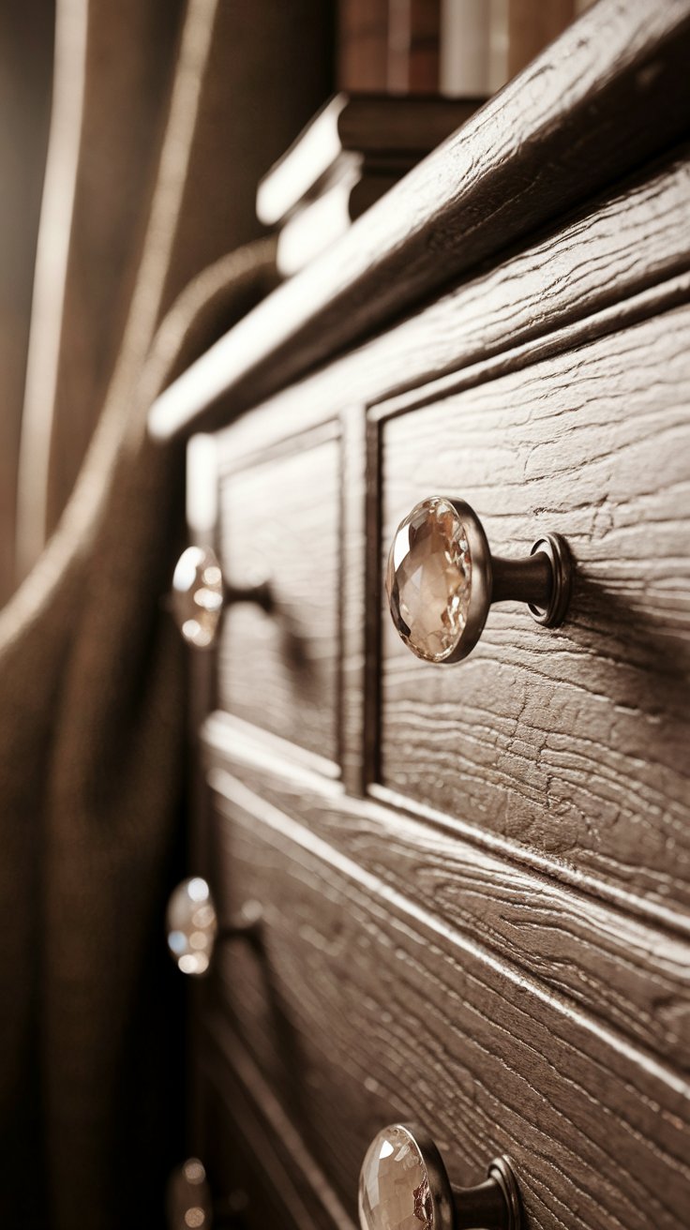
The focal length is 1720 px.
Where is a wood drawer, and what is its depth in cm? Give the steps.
Pixel: (299, 583)
Edge pixels: (284, 442), (284, 738)
Size in the image = 738 - 442 = 296 px
Real size ≈ 10.4 cm
Distance from the camera = focal length * real size / size in the image = 1720 * 10.4 / 296 = 60.4 cm
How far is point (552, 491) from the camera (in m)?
0.413
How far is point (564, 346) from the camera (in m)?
0.409
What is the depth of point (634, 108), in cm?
36.5
